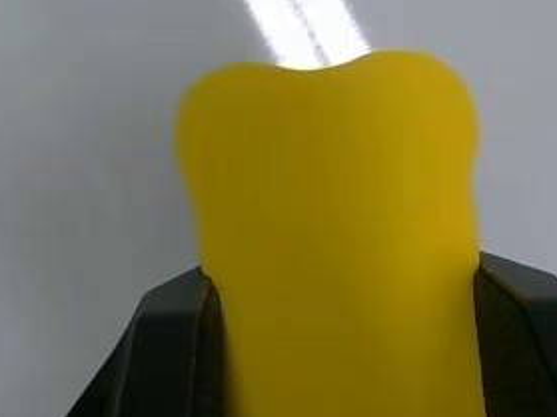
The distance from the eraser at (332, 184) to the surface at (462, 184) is 0.015 metres.
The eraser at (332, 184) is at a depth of 0.092 metres.
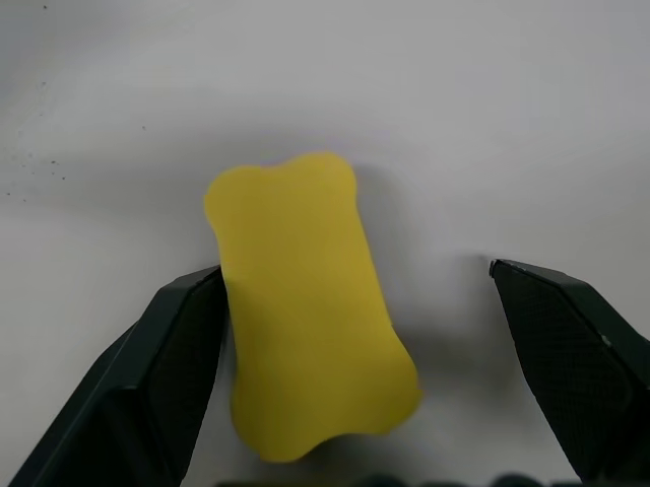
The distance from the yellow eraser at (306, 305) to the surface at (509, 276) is 0.046 metres.
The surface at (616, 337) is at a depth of 0.063 metres.
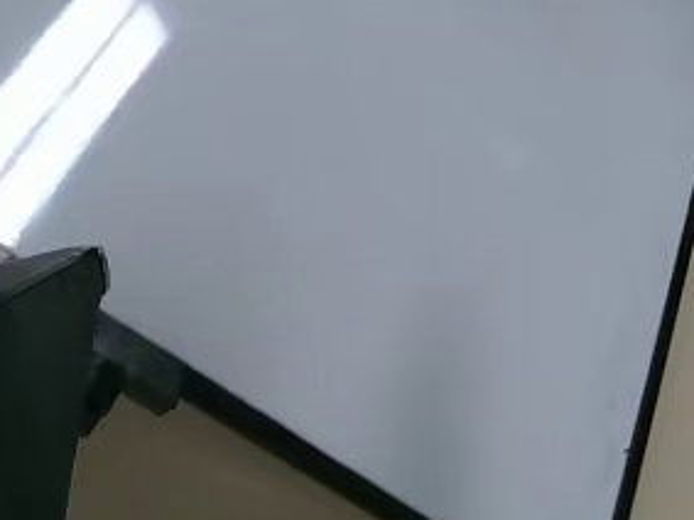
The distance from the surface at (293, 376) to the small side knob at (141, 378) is 0.031 metres.
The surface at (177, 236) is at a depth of 0.181 metres.
